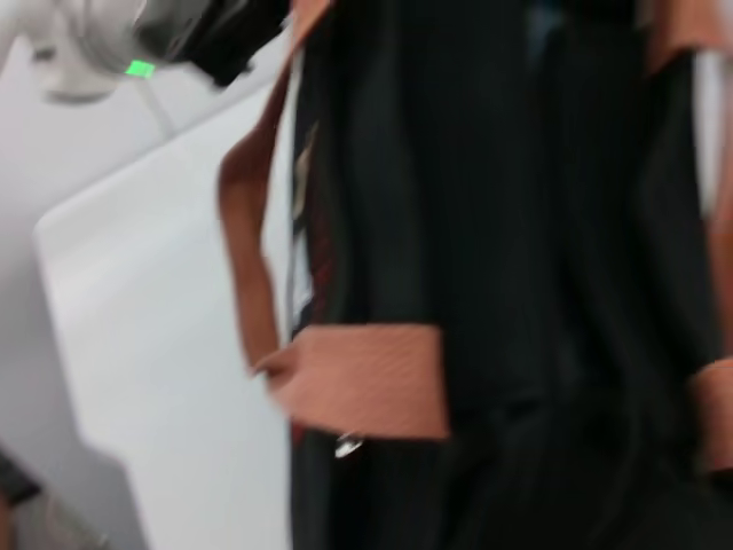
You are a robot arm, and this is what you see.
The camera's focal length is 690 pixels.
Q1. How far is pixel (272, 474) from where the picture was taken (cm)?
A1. Roughly 42 cm.

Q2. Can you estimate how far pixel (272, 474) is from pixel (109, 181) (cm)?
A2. Approximately 51 cm.

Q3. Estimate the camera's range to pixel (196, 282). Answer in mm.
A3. That's 601 mm.

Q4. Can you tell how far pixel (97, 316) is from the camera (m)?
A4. I'd say 0.61 m.

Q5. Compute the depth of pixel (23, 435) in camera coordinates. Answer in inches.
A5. That's 37 in.

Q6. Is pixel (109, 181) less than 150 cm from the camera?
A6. yep

